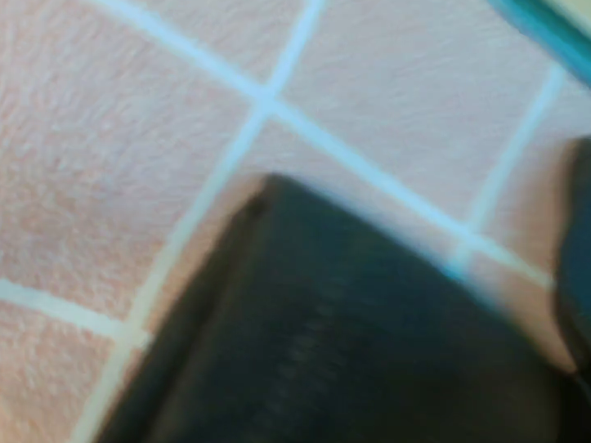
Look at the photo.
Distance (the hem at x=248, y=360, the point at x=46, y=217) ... 0.037 m
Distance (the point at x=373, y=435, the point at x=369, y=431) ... 0.001 m
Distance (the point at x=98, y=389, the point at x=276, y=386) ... 0.026 m
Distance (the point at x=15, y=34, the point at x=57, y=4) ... 0.008 m
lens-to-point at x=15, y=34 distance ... 0.113 m
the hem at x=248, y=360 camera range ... 0.113 m
